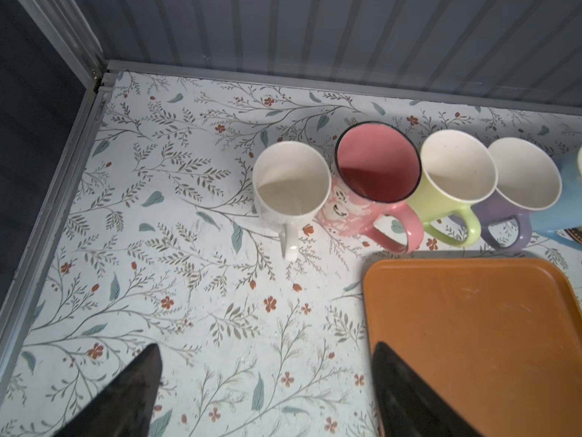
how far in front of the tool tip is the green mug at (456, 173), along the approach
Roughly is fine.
Approx. 23 centimetres.
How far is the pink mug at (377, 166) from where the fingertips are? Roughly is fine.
Approx. 27 centimetres.
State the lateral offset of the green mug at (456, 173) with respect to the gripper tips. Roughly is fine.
Right 24 centimetres.
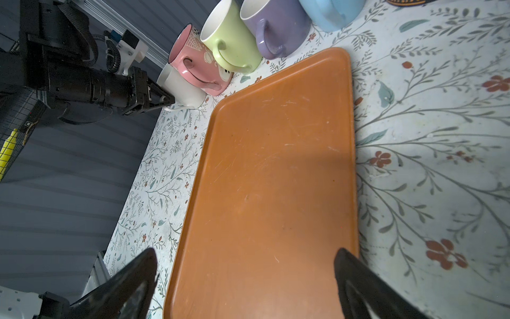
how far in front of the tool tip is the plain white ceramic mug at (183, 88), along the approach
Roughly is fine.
Approx. 38 centimetres.
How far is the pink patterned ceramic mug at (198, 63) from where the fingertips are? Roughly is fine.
Approx. 35 centimetres.
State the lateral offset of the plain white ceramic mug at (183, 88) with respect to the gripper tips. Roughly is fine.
Left 14 centimetres.
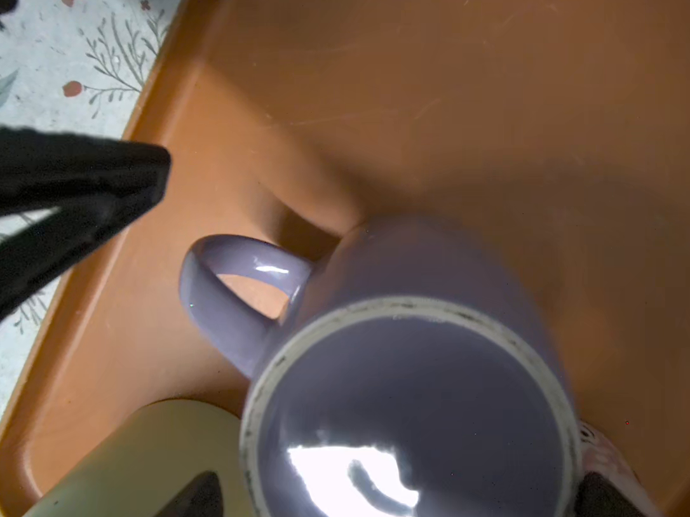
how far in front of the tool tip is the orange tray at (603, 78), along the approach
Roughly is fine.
Approx. 10 centimetres.
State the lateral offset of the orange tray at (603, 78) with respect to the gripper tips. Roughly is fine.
Right 8 centimetres.
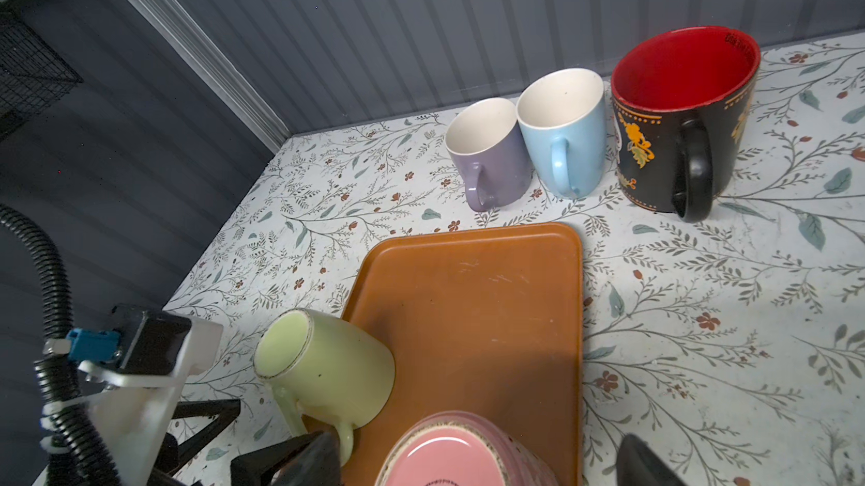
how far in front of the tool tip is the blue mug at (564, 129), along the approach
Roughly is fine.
Approx. 26 centimetres.
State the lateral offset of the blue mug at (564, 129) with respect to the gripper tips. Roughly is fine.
Right 8 centimetres.
